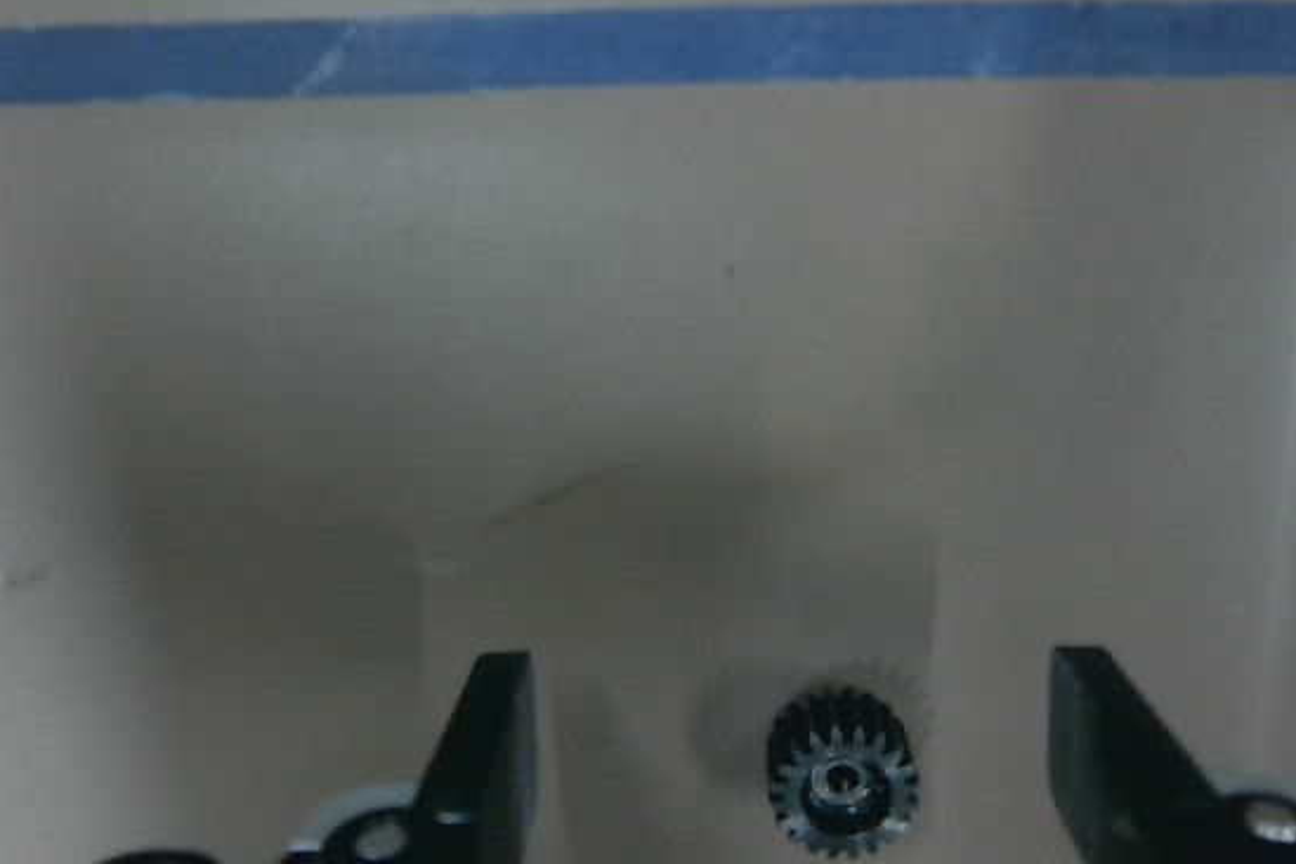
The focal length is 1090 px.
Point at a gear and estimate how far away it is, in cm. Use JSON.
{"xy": [841, 763], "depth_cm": 16.0}
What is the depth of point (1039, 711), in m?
0.17
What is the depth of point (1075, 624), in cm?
16.2
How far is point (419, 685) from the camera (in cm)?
16.5
